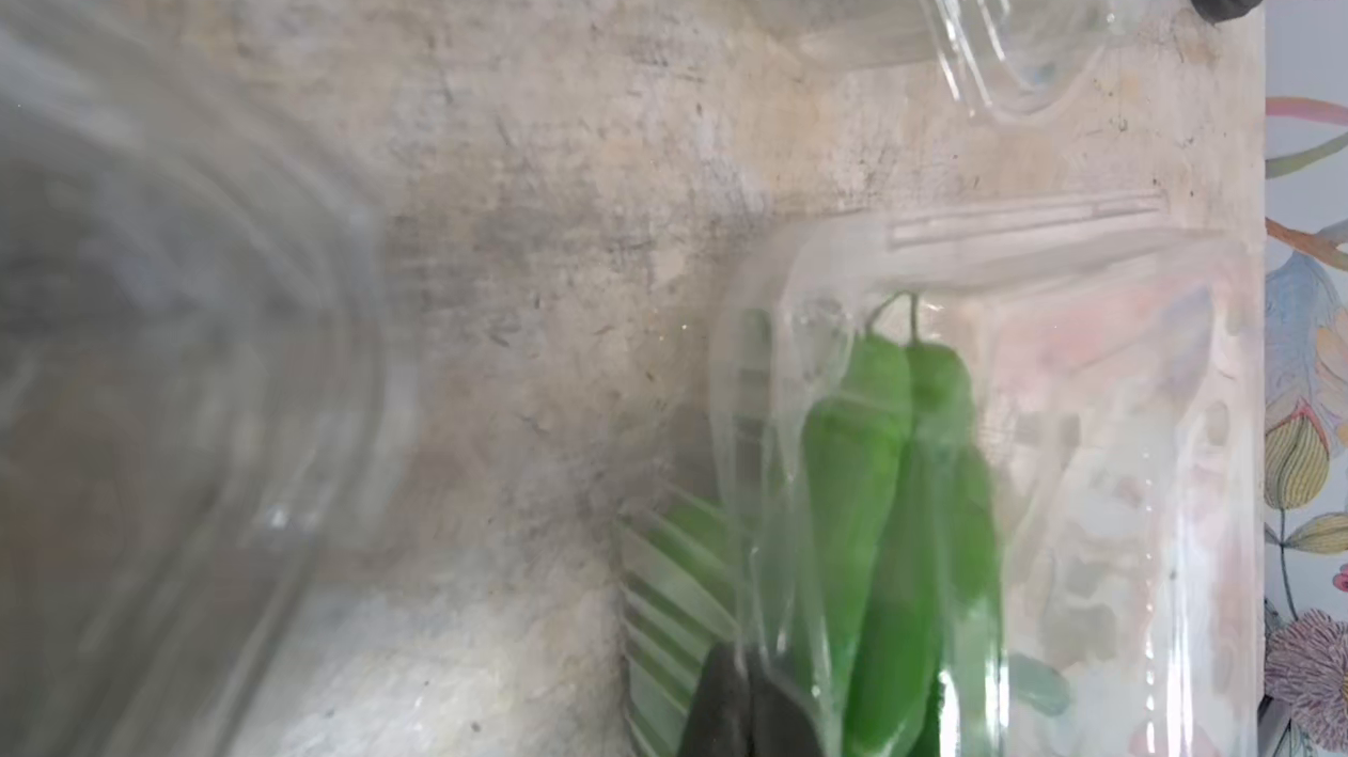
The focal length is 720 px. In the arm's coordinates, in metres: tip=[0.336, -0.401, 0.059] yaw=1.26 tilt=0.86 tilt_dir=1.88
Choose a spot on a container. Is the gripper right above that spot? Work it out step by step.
Container: at (74, 382)
Spot straight below the gripper: (579, 584)
Gap right in the picture ~ -0.065 m
Gap up in the picture ~ 0.040 m
Picture right, in the arm's axes = (cos(yaw), sin(yaw)) = (cos(1.26), sin(1.26)) = (0.306, 0.952)
Picture up, in the arm's axes = (-sin(yaw), cos(yaw)) = (-0.952, 0.306)
Move = gap right * picture right + gap up * picture up = -0.065 * (0.306, 0.952) + 0.040 * (-0.952, 0.306) = (-0.058, -0.050) m
Goal = tip + move = (0.336, -0.401) + (-0.058, -0.050) = (0.278, -0.451) m
Length of the move = sqrt((-0.058)**2 + (-0.050)**2) = 0.077 m
Lined up (within 0.02 m)? 0.077 >= 0.02, so no
